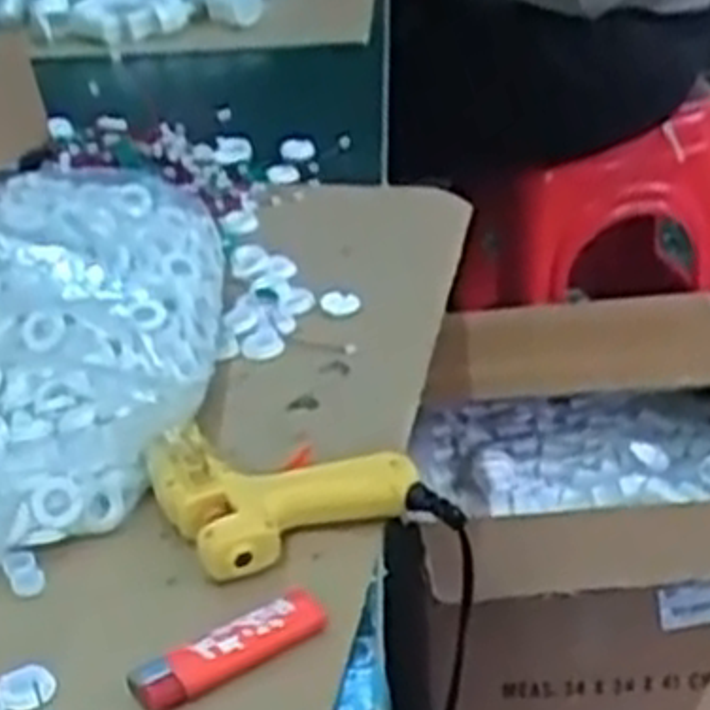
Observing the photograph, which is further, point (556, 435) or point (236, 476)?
point (556, 435)

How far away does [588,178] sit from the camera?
1.642 metres

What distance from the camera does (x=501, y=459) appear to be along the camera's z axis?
1.306 metres

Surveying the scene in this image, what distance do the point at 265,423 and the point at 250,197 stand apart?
268 millimetres

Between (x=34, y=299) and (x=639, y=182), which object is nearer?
(x=34, y=299)

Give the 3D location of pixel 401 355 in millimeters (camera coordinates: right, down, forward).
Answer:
(25, 1, 714)

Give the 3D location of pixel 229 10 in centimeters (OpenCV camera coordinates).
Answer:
(-11.2, -30.3, 121.4)

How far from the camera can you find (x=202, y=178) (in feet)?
2.962

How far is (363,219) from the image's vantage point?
858 mm

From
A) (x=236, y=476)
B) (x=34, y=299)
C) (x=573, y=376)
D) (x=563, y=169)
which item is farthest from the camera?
(x=563, y=169)

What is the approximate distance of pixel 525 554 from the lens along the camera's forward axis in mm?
977

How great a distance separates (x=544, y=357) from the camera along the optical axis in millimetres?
1296

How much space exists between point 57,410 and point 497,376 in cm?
69.9

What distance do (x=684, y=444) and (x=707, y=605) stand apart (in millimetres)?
225

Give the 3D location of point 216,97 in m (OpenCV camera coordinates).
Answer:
(-0.111, -0.203, 1.083)

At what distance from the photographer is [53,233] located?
2.377 feet

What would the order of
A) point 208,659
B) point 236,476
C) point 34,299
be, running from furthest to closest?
point 34,299
point 236,476
point 208,659

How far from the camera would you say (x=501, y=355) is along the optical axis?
128.7 centimetres

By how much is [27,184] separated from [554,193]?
3.113 ft

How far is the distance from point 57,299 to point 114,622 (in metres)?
0.201

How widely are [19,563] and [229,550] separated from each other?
0.315 feet

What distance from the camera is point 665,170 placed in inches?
64.33

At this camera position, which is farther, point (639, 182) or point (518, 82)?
point (639, 182)
